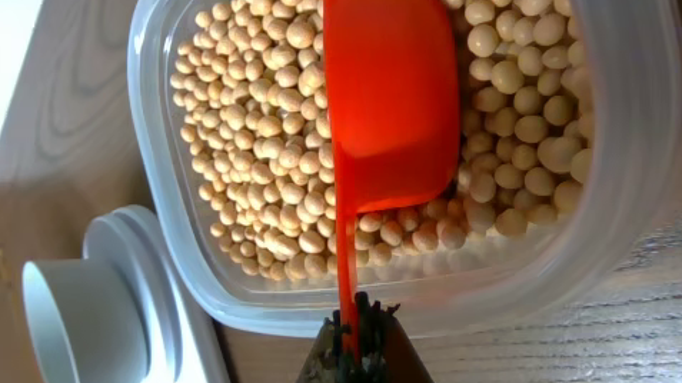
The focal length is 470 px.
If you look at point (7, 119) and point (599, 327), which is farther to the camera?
point (7, 119)

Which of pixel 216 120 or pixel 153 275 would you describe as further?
pixel 153 275

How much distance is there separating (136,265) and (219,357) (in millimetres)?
83

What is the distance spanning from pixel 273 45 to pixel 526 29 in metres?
0.079

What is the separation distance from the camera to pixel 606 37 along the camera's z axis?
6.5 centimetres

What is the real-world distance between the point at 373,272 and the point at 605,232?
6.7 centimetres

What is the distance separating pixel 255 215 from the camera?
0.161 meters

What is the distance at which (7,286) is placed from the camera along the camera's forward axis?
0.970 m

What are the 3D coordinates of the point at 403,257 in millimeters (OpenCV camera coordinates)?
(17, 18, 125)

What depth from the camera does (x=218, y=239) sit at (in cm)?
17.1

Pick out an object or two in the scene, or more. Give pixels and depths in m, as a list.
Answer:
- red scoop (389, 93): 0.106 m
- beans (255, 150): 0.158 m

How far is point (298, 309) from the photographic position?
5.27 inches

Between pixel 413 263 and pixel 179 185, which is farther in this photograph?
pixel 179 185

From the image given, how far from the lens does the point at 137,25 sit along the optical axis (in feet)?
0.526

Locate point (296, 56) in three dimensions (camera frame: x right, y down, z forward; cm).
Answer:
(-1.4, -4.2, 14.4)

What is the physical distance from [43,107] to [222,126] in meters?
0.488

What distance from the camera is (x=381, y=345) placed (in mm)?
78

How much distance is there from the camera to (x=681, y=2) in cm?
11.3
